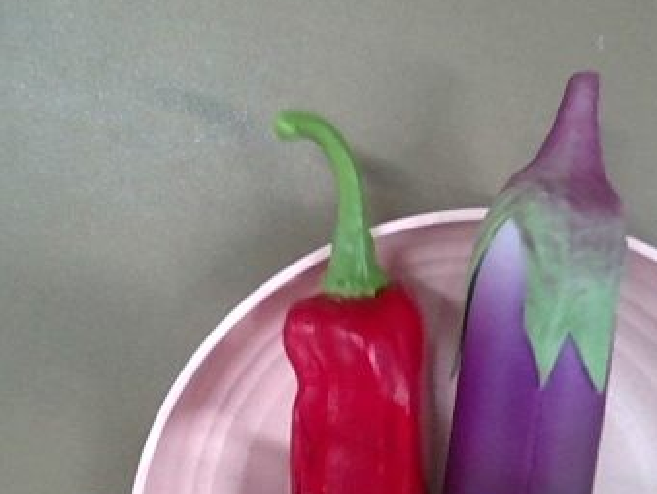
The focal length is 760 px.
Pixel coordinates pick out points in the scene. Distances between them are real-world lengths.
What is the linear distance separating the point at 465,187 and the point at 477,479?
0.294 ft

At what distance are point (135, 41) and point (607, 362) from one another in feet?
0.520

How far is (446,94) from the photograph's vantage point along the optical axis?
22.4 centimetres

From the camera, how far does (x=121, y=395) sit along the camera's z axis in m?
0.231

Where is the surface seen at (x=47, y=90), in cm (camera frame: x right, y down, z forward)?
(-8.3, -4.6, 22.6)

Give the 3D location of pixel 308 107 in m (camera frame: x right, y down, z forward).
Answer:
(-0.006, -0.041, 0.225)

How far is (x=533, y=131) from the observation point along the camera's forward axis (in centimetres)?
22.4

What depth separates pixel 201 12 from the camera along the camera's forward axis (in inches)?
8.82

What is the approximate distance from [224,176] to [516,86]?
90 mm

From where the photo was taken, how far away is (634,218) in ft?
0.737

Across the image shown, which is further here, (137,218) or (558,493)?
(137,218)

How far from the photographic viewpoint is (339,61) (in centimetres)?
22.4

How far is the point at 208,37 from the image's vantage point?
0.225 metres

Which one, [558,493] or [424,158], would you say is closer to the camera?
[558,493]

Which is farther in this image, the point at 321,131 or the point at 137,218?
the point at 137,218

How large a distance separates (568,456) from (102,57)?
0.169 metres

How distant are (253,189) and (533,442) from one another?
0.359 ft

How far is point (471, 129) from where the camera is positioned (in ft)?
0.735

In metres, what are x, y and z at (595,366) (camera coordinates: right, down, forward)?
(0.060, 0.027, 0.166)

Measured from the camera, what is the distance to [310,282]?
0.667 feet
